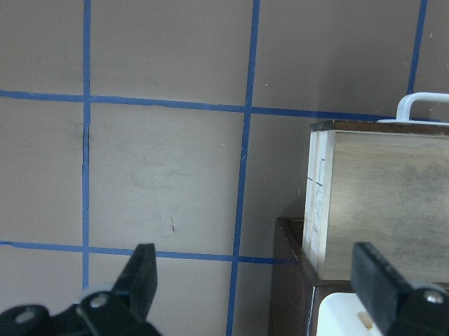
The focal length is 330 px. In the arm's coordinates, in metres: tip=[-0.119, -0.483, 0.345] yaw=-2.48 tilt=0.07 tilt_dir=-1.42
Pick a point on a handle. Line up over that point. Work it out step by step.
Handle: pixel (403, 113)
Spot straight below the gripper: (235, 159)
Error right in the picture ~ 0.170 m
Error up in the picture ~ 0.064 m
Picture right, in the arm's axes = (cos(yaw), sin(yaw)) = (cos(-2.48), sin(-2.48)) = (-0.789, -0.614)
Picture up, in the arm's axes = (-sin(yaw), cos(yaw)) = (0.614, -0.789)
Move = error right * picture right + error up * picture up = 0.170 * (-0.789, -0.614) + 0.064 * (0.614, -0.789) = (-0.095, -0.155) m
New position = tip + move = (-0.119, -0.483) + (-0.095, -0.155) = (-0.214, -0.638) m
Length of the move = sqrt((-0.095)**2 + (-0.155)**2) = 0.182 m
Lined up before moving (within 0.02 m)? 0.182 >= 0.02, so no
